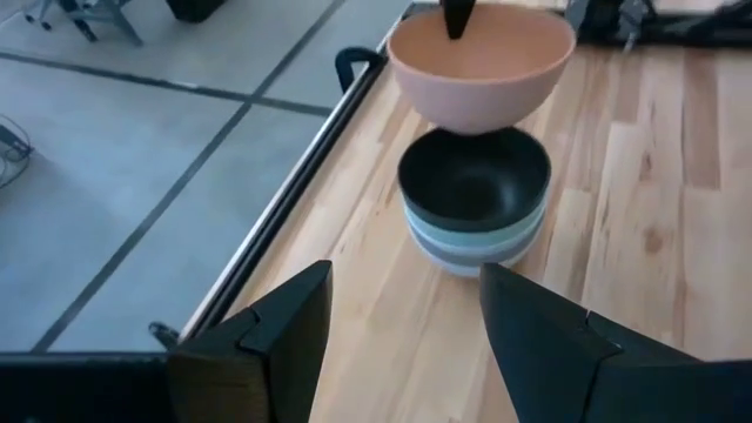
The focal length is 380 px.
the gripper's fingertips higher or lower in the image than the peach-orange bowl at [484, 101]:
lower
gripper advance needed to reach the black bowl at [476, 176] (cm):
31
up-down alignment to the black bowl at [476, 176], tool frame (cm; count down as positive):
5
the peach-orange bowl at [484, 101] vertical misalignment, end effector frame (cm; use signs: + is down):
-4
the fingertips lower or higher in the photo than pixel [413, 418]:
higher
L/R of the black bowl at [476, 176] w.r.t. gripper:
right
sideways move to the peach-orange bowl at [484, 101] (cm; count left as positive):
-7
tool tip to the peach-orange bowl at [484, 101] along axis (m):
0.20
